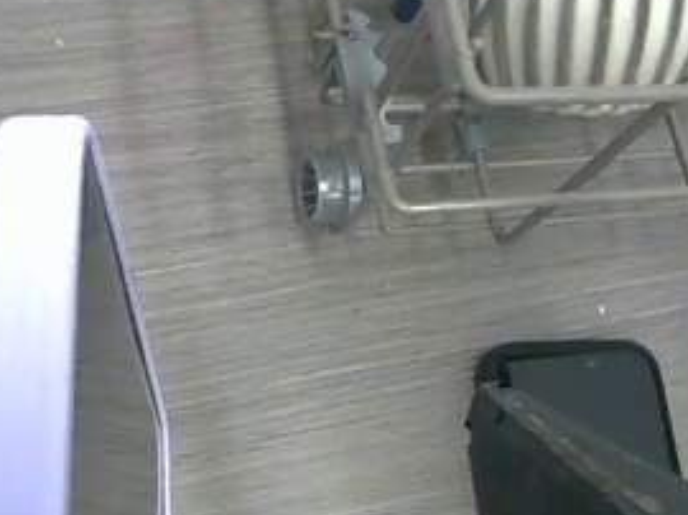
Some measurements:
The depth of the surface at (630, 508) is 99 mm.
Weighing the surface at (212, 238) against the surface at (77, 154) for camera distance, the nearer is the surface at (77, 154).
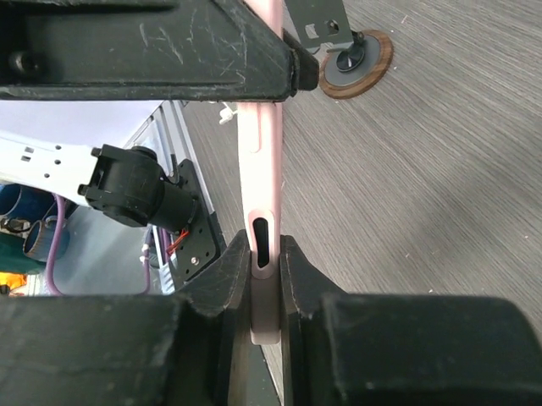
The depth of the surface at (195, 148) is 548 mm.
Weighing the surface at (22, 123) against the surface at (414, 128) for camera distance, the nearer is the surface at (414, 128).
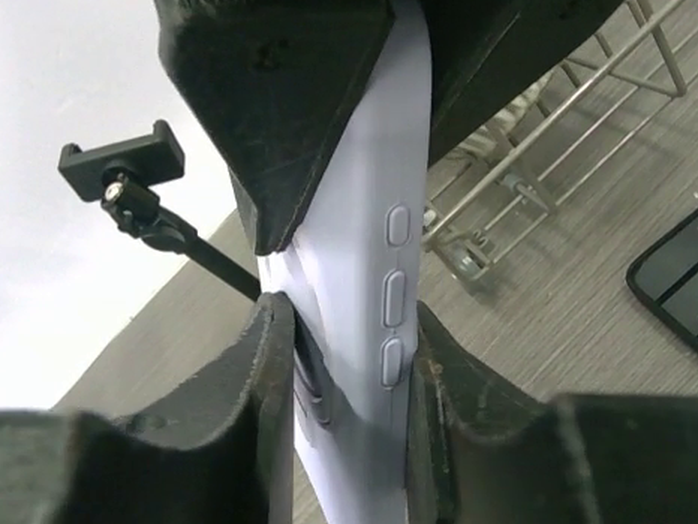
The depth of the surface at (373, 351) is 101 mm.
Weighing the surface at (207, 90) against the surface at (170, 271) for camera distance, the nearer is the surface at (207, 90).
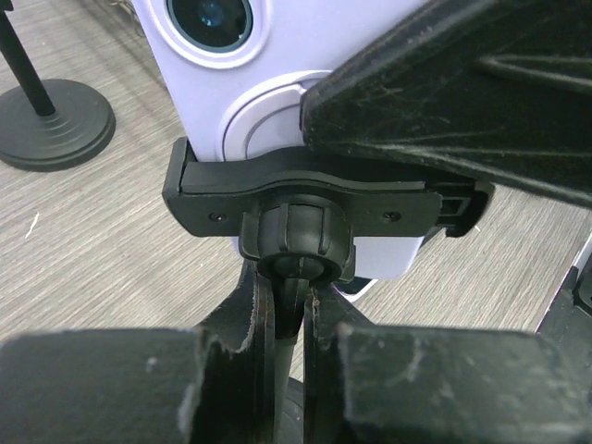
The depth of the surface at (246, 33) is 76 mm.
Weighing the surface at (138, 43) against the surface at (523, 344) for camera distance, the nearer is the surface at (523, 344).
